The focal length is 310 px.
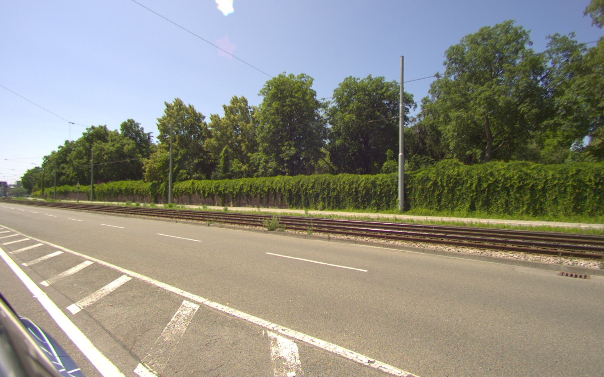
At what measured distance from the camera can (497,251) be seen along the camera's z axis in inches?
331

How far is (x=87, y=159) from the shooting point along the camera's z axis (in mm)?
71046

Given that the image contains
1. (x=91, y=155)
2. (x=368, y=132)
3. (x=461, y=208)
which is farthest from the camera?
(x=91, y=155)

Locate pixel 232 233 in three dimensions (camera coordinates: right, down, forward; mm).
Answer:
(-2610, 1793, 12612)

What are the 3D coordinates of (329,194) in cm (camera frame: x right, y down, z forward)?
(261, 60, 2523)

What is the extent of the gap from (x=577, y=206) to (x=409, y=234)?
10.3 metres

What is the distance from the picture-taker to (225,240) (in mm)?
10362

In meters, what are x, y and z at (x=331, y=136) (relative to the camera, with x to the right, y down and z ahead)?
(3.62, -5.29, 33.19)

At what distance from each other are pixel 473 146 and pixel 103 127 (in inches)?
3015

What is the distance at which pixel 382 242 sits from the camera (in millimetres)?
9489

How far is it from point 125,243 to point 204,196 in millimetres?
27969

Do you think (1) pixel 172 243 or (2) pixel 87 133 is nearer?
(1) pixel 172 243

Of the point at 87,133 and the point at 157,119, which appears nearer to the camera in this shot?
the point at 157,119

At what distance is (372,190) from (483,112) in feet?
30.9

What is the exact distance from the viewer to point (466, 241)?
10553 mm

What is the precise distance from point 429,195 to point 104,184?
6115 centimetres

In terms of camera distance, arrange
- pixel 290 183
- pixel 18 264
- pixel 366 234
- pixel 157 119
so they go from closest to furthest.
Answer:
pixel 18 264
pixel 366 234
pixel 290 183
pixel 157 119

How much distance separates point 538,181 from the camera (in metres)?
16.5

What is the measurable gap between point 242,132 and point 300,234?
3447cm

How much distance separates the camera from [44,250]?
8.27 meters

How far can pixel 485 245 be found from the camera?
891cm

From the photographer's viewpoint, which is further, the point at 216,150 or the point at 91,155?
the point at 91,155

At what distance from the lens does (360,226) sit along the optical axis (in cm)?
1494
